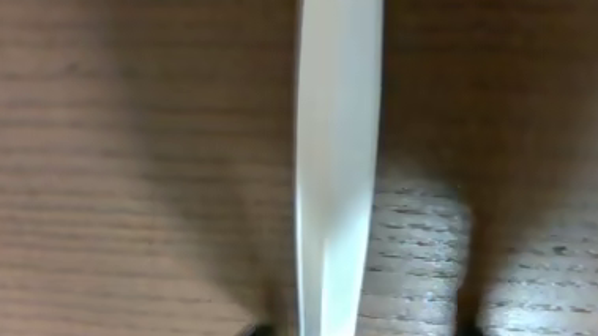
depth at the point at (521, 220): 8 cm.
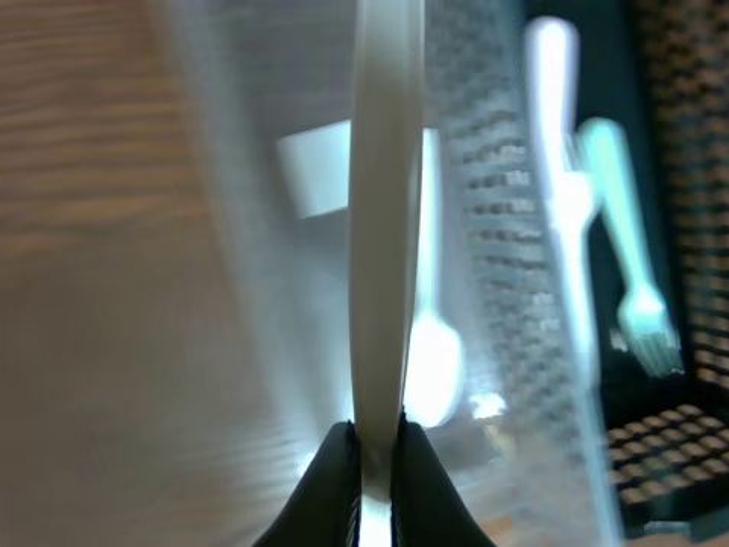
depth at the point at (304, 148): 27 cm.
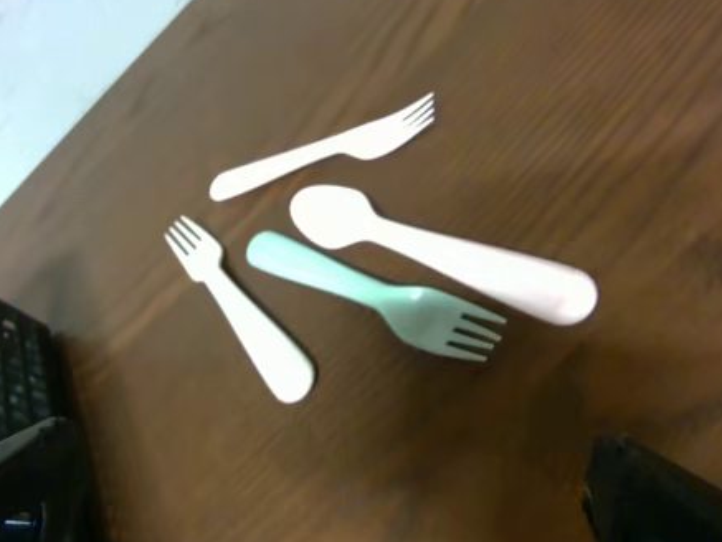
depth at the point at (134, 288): 36 cm.
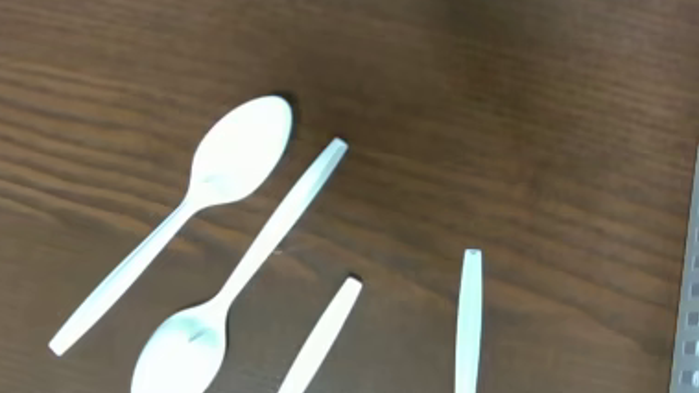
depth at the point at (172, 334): 29 cm.
